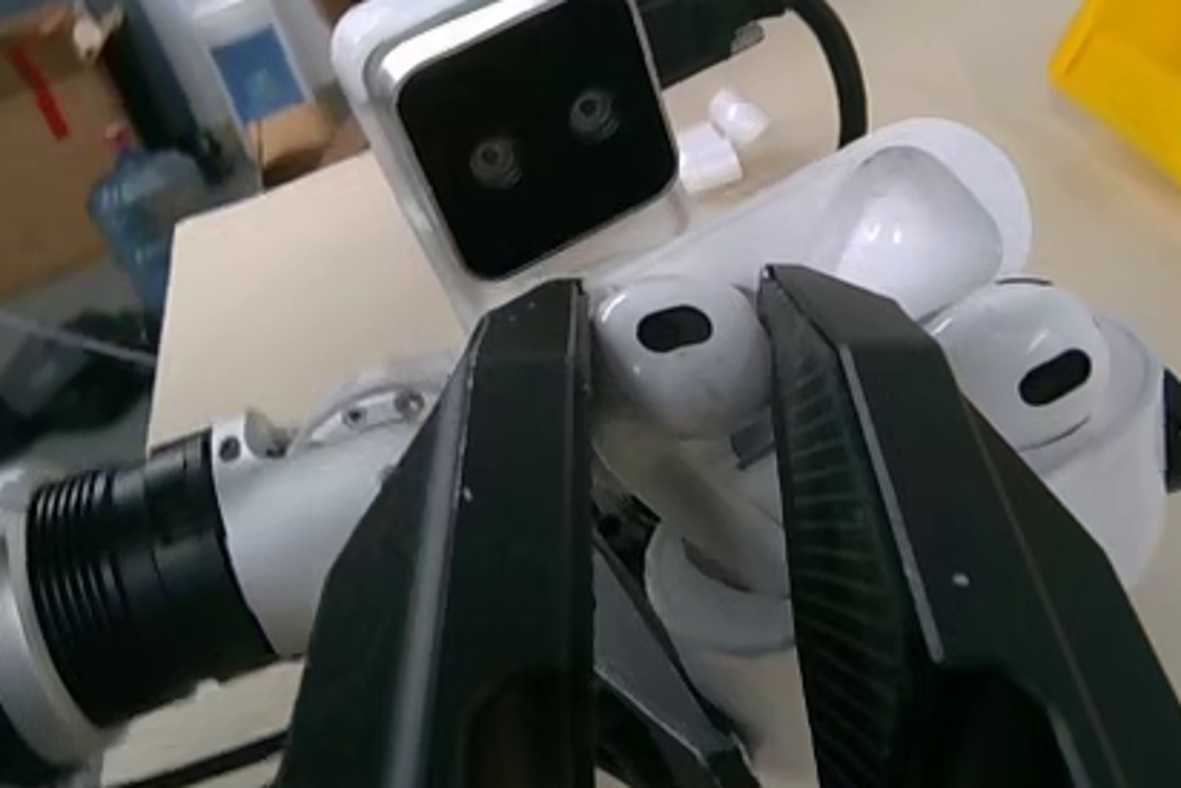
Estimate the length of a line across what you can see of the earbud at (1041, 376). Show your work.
Real span ≈ 1.8 cm
Endpoints: (989, 286), (1073, 430)
Span in pixels = √((1073 − 989)² + (430 − 286)²) = 167 px
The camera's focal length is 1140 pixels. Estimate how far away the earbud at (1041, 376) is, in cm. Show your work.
Depth = focal length × real span / span in pixels = 1140 × 1.8 / 167 = 12.3 cm
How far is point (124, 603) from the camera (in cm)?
24.5
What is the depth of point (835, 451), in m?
0.07
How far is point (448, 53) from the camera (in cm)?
17.9
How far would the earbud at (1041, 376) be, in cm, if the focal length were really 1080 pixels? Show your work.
Depth = focal length × real span / span in pixels = 1080 × 1.8 / 167 = 11.6 cm
